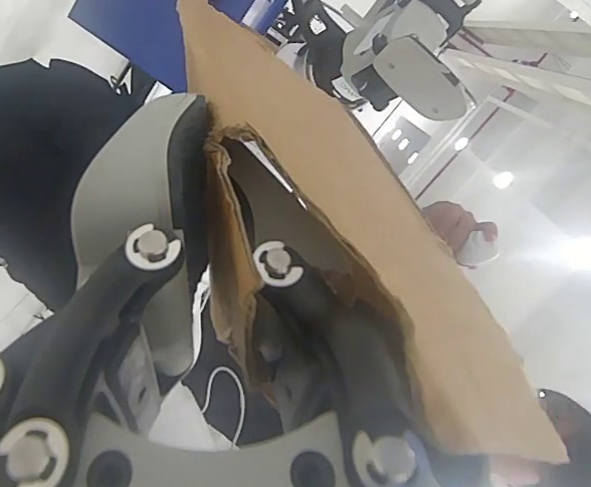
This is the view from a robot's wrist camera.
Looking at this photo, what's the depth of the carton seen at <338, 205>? 10.8 centimeters.
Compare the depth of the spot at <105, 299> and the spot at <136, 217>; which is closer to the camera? The spot at <105, 299>.
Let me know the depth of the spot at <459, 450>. 7.7 centimeters.
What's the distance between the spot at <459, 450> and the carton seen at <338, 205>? 5.0 centimeters.
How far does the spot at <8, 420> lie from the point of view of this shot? 6.7 centimeters.
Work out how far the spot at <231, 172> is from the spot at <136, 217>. 2.6 centimeters.
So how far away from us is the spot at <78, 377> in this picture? 7.2 centimeters.
